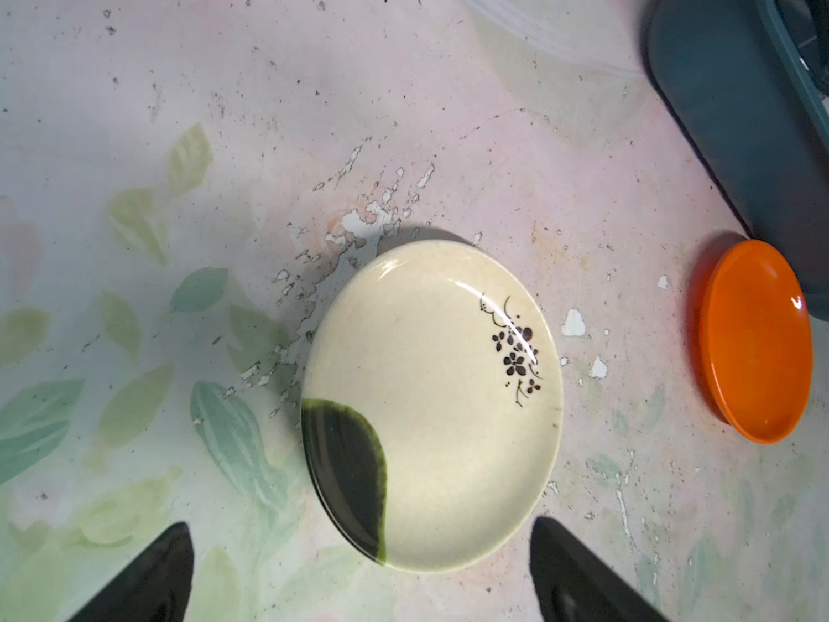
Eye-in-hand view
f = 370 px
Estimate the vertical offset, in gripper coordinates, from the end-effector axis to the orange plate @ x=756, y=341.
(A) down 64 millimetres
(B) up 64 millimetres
(A) down 64 millimetres

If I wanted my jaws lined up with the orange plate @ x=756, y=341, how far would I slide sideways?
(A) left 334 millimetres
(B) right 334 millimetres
(B) right 334 millimetres

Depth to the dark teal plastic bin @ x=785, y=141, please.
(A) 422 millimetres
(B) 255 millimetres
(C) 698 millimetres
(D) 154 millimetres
(B) 255 millimetres

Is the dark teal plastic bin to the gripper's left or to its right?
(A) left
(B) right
(B) right

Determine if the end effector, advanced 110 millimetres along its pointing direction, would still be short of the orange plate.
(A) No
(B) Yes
(B) Yes

